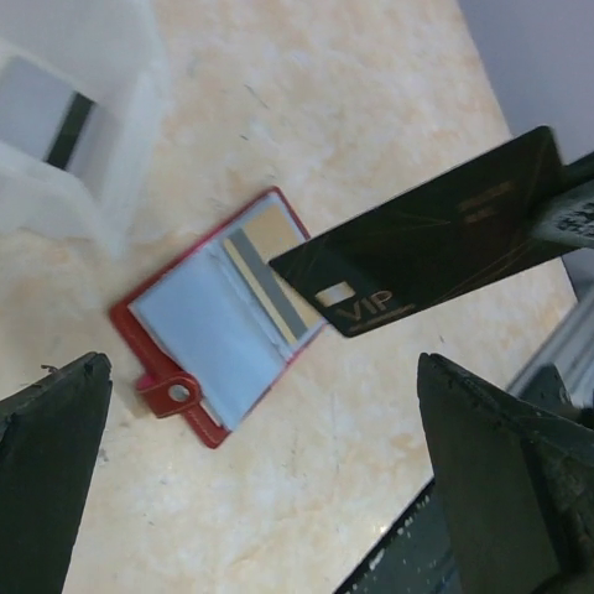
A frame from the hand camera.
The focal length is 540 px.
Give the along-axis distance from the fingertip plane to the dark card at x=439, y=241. 1.3 in.
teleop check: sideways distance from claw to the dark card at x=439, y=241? 2.1 in to the right.
